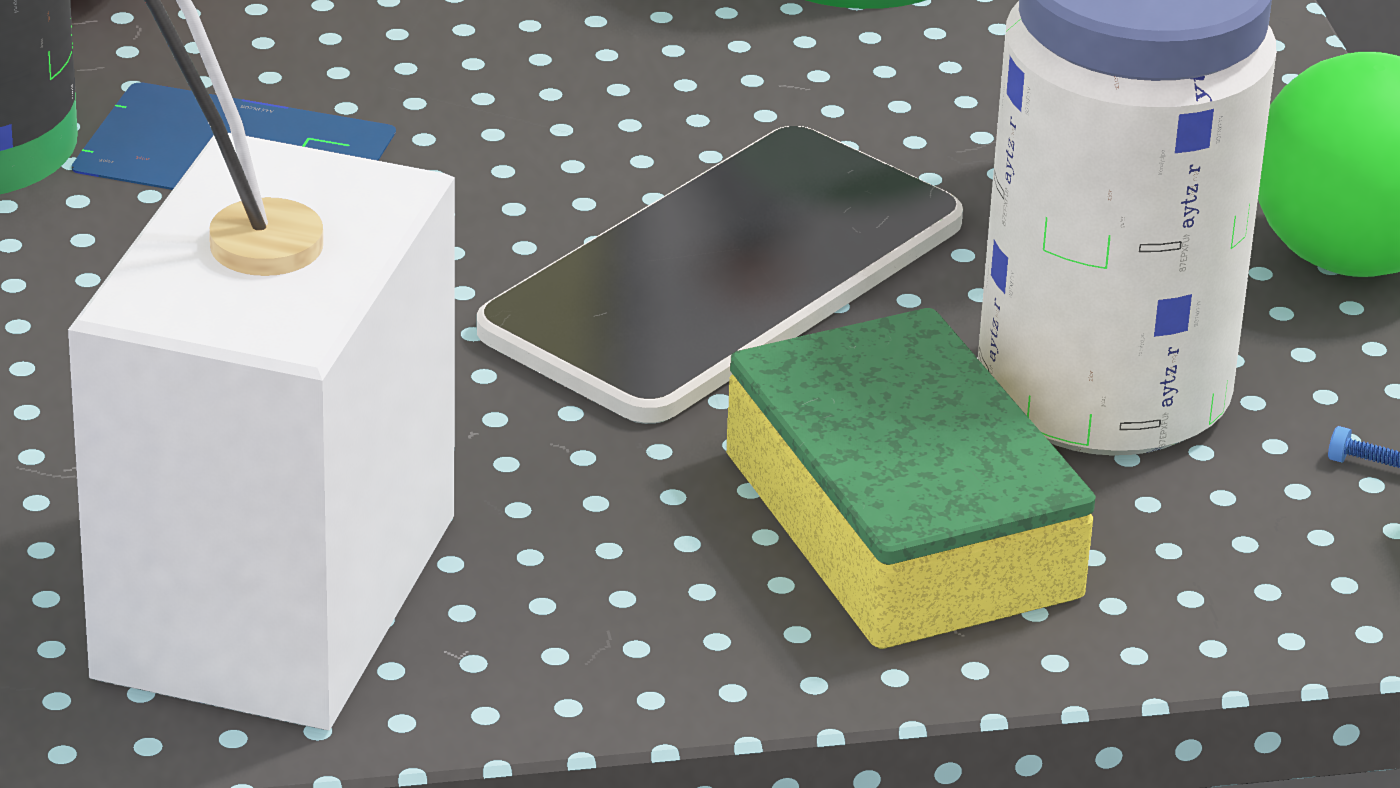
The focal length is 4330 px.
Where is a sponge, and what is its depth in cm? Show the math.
Location: (908, 477)
Endpoints: (804, 553), (1009, 397)
Span in pixels = √((1009 - 804)² + (553 - 397)²) = 258 px
Physical span ≈ 6.9 cm
Distance from the camera = focal length × physical span / span in pixels = 4330 × 6.9 / 258 = 115.8 cm
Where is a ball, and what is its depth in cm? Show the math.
Location: (1337, 164)
Endpoints: (1328, 59), (1328, 270)
Span in pixels = 270 - 59 = 211 px
Physical span ≈ 6.1 cm
Distance from the camera = focal length × physical span / span in pixels = 4330 × 6.1 / 211 = 125.2 cm
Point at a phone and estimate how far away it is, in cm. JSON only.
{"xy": [718, 272], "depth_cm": 124.7}
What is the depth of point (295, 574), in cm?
105.7
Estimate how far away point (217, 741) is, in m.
1.081
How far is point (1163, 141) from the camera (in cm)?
112.9
